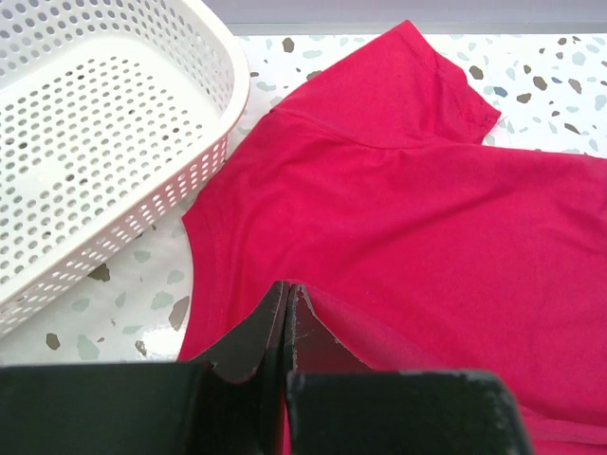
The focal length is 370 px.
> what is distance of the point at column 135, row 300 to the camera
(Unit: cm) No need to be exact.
The depth is 29 cm.
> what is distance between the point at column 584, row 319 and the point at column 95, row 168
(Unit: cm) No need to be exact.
Roughly 44 cm.
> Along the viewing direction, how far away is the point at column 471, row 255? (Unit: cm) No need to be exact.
About 32 cm.
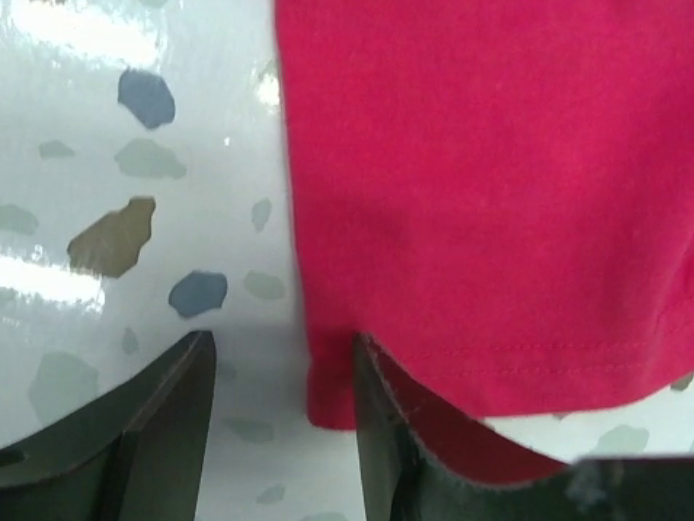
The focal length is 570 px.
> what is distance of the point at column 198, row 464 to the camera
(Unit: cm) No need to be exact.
The depth is 12 cm.
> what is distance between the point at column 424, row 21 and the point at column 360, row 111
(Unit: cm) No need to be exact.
Roughly 3 cm.
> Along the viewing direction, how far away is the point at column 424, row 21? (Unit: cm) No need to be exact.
About 15 cm.
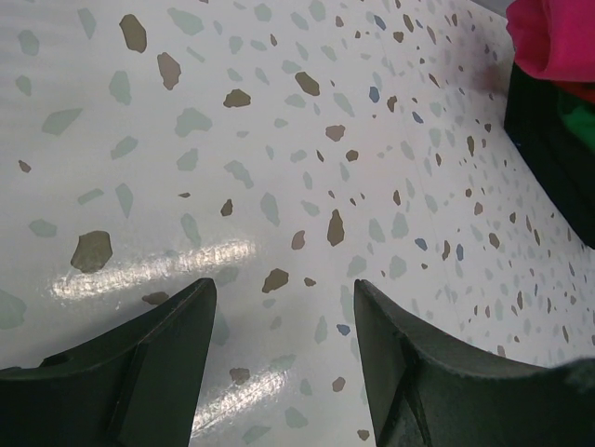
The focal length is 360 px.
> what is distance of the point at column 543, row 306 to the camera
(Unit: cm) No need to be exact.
The depth is 41 cm.
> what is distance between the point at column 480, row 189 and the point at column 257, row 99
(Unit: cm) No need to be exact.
Roughly 26 cm.
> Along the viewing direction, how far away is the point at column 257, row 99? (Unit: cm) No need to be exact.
About 22 cm.
